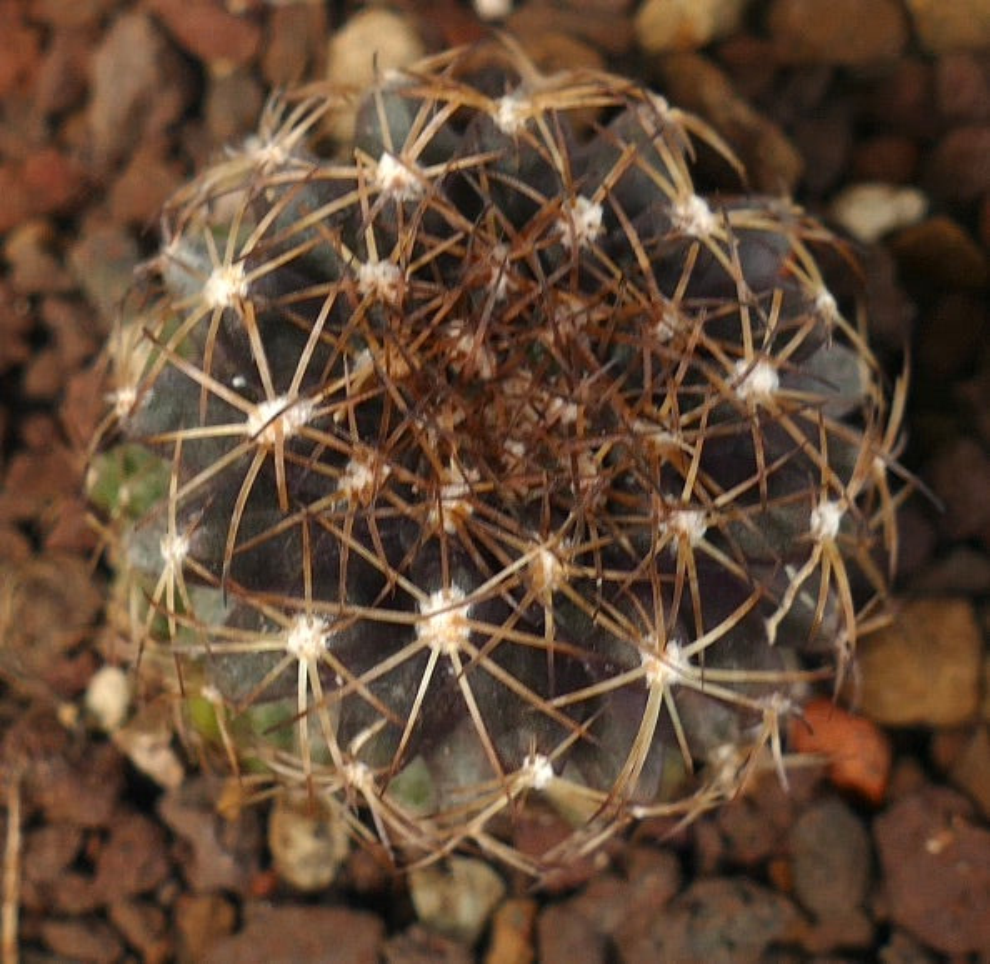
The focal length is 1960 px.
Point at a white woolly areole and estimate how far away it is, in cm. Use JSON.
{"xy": [455, 496], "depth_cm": 10.2}
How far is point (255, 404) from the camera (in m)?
0.105
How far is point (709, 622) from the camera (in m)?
0.108
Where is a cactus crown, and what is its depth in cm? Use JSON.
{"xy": [494, 461], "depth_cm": 10.6}
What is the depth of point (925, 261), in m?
0.144
